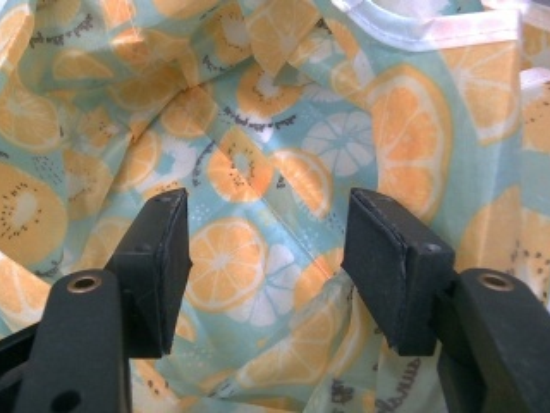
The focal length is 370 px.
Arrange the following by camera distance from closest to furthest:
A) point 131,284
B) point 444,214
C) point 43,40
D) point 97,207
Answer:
1. point 131,284
2. point 444,214
3. point 43,40
4. point 97,207

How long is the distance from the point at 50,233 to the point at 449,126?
0.577 ft

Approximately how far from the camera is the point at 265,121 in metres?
0.217

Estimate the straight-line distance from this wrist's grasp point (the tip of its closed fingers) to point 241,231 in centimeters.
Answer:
8.7

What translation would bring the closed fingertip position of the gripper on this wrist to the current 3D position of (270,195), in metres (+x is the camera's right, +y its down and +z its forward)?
(-0.003, -0.012, 0.088)

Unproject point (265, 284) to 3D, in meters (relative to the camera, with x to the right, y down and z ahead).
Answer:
(-0.005, 0.038, 0.180)

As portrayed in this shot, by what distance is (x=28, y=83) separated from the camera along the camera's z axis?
7.02 inches

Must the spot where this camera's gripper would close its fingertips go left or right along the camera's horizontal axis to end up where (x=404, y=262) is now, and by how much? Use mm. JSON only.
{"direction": "right", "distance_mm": 25}

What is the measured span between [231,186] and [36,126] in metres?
0.103

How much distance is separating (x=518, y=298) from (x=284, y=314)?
116 mm

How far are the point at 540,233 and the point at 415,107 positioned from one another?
4.3 centimetres

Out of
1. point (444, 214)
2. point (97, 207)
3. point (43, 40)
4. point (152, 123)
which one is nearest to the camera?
point (444, 214)

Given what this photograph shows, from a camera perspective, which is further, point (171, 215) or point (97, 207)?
point (97, 207)

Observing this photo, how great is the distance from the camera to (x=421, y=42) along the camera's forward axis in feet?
0.309

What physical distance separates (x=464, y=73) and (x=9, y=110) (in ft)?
0.589

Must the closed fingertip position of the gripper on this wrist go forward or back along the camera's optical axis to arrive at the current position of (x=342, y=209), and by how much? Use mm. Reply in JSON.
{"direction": "forward", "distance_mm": 74}

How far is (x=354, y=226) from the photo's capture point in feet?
0.325

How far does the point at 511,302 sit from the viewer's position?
0.065m

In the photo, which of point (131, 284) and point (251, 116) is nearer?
point (131, 284)

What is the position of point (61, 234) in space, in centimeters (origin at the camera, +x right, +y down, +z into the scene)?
(-10.8, 1.4, 18.1)

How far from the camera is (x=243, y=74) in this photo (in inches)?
9.12

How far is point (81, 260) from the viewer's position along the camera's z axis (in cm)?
19.8

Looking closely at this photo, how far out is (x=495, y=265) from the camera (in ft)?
0.277

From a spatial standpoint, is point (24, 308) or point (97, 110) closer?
point (24, 308)

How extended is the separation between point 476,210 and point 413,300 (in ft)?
0.088

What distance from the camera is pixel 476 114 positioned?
8.6 centimetres

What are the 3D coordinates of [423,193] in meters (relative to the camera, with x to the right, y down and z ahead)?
(0.037, -0.003, 0.095)
